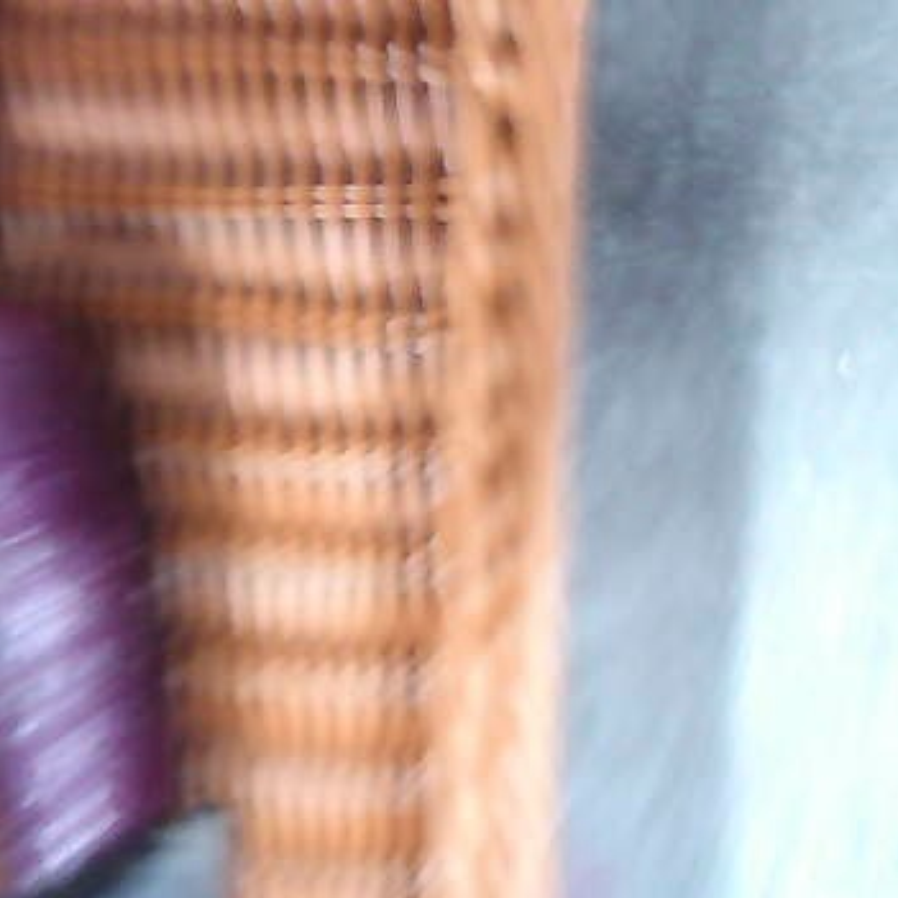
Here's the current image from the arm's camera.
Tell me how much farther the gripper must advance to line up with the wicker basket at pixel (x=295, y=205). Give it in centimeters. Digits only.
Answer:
11.1
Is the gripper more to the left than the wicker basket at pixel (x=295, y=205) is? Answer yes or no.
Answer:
No.
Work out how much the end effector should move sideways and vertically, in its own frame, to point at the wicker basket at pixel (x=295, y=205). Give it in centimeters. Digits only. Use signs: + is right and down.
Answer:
-5.4, -6.5
